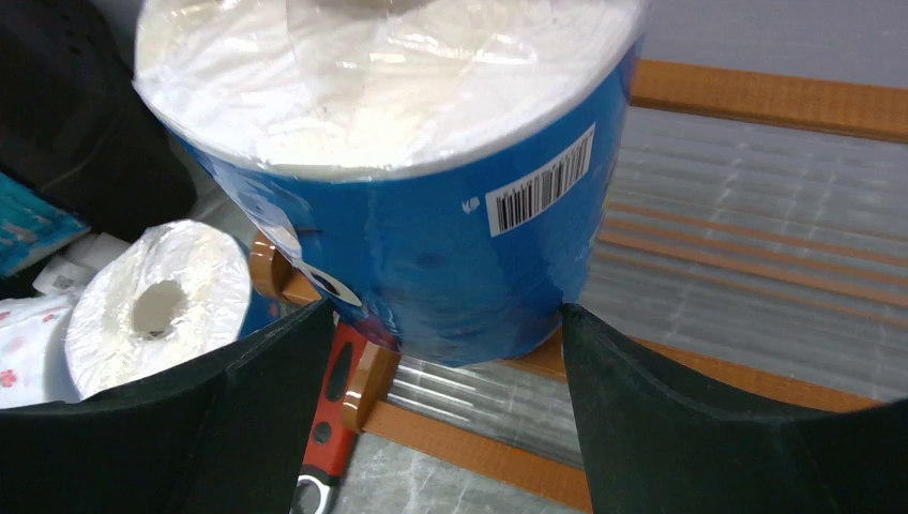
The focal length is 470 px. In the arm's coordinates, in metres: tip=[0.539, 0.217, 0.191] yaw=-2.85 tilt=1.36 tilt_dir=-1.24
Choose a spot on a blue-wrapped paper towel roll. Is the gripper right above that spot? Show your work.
Blue-wrapped paper towel roll: at (402, 125)
Going straight down, the gripper lands at: (444, 313)
Gap right in the image ≈ 0.012 m, ignoring height (the point only appears left of the landing spot because of the viewpoint)
Gap up in the image ≈ -0.002 m
Image right, in the arm's axes = (cos(yaw), sin(yaw)) = (cos(-2.85), sin(-2.85)) = (-0.958, -0.287)
Image up, in the arm's axes = (-sin(yaw), cos(yaw)) = (0.287, -0.958)
Move = gap right × image right + gap up × image up = 0.012 × (-0.958, -0.287) + (-0.002) × (0.287, -0.958) = (-0.012, -0.002) m
Goal = tip + move = (0.539, 0.217) + (-0.012, -0.002) = (0.527, 0.215) m
Distance to move = √((-0.012)² + (-0.002)²) = 0.012 m
Lined up (within 0.02 m)? 0.012 < 0.02, so yes
